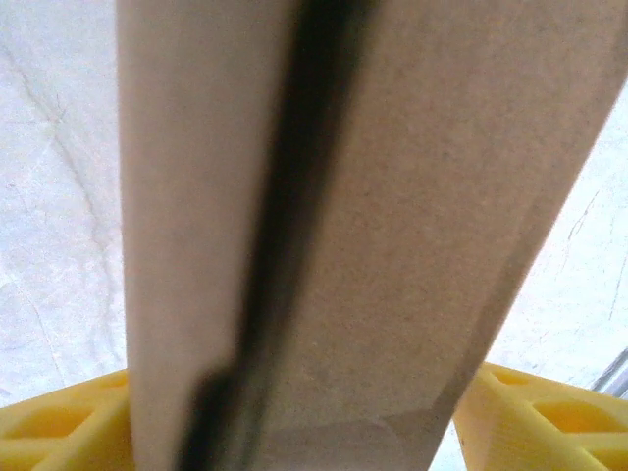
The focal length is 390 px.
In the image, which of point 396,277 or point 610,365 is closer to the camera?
point 396,277

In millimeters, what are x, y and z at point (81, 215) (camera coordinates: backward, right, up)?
(-226, -134, 13)

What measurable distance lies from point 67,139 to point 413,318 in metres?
0.218

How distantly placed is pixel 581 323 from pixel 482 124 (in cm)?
27.7

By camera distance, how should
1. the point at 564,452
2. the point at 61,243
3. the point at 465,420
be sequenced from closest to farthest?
the point at 564,452, the point at 465,420, the point at 61,243

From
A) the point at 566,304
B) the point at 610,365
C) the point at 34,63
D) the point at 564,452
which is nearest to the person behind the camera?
the point at 564,452

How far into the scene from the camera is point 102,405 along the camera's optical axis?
69 mm

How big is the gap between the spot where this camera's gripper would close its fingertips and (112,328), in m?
0.218

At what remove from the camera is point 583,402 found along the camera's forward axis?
69 millimetres

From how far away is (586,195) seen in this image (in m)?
0.222

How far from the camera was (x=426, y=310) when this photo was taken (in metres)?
0.061

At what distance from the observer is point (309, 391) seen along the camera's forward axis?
6.4cm

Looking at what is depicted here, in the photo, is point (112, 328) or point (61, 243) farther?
point (112, 328)

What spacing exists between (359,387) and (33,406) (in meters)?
0.059

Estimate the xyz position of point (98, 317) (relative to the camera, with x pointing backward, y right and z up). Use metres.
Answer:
(-0.258, -0.141, -0.054)

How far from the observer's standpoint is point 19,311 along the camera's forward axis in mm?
255

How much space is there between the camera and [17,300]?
9.92 inches

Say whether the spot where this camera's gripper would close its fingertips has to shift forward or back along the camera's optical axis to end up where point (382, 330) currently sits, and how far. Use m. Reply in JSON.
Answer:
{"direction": "back", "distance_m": 0.031}

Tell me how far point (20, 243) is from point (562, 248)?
33.5 centimetres

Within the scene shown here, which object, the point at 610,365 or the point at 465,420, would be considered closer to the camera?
the point at 465,420

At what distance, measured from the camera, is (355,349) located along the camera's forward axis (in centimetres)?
6.2

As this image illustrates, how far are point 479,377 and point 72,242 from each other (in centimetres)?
23.9

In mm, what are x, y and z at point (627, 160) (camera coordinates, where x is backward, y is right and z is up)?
(-213, 178, 43)

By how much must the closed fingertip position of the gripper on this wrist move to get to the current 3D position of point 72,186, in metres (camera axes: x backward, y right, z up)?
(-0.126, -0.136, 0.064)

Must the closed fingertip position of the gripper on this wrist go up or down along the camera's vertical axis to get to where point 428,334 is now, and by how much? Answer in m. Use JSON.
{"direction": "up", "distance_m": 0.019}

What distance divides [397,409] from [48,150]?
22.6cm

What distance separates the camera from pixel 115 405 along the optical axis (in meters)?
0.069
